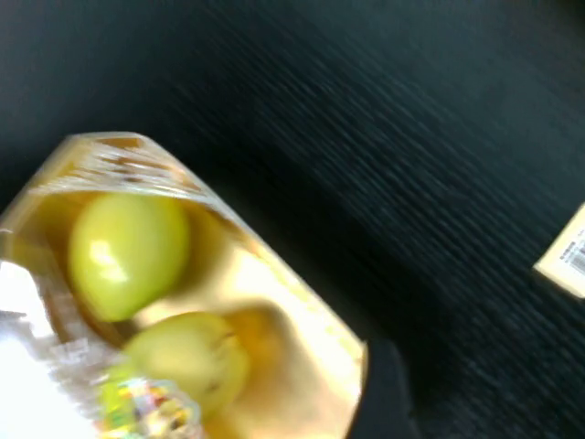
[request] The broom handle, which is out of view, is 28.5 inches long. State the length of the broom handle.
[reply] The broom handle is 28.5 inches long.
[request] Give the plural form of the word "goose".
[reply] The plural of "goose" is "geese".
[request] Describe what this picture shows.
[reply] A blurry view of an open container holding two round yellow-green fruits and some shiny clear wrapping, on a dark surface with the corner of a pale item with a barcode at the right edge.
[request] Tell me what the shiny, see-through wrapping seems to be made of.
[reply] Clear plastic.
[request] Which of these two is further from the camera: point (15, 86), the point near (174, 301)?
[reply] point (15, 86)
